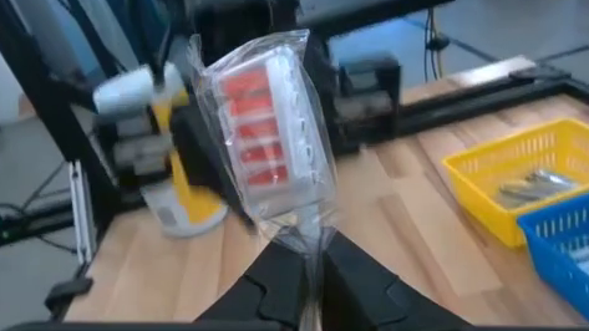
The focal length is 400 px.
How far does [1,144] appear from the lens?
4.488m

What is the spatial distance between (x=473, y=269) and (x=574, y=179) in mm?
169

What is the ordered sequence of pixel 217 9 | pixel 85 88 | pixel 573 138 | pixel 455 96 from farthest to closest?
pixel 455 96 → pixel 85 88 → pixel 573 138 → pixel 217 9

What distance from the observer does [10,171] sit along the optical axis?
11.816ft

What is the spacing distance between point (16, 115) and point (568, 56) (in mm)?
5723

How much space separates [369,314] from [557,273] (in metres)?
0.326

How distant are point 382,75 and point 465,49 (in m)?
3.405

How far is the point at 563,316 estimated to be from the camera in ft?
1.053

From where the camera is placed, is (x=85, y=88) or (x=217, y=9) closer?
(x=217, y=9)

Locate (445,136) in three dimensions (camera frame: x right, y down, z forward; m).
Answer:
(0.218, -0.042, 0.597)

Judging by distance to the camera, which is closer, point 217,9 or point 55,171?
point 217,9

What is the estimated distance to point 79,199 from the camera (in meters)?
0.584

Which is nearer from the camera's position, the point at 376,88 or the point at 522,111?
the point at 376,88

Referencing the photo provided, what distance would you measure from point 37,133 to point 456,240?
16.926 ft

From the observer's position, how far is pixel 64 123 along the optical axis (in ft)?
1.857

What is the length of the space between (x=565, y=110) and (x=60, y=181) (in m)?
3.370

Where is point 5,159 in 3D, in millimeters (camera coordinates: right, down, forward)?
(-2933, -57, 3947)

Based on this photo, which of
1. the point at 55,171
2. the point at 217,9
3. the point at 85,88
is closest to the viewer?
the point at 217,9

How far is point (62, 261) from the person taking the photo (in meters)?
2.110

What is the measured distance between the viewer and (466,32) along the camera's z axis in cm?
360.6

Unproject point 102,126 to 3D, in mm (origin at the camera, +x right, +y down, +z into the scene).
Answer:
(-110, -22, 228)

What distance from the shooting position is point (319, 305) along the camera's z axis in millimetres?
92

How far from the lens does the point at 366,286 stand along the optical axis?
71 millimetres
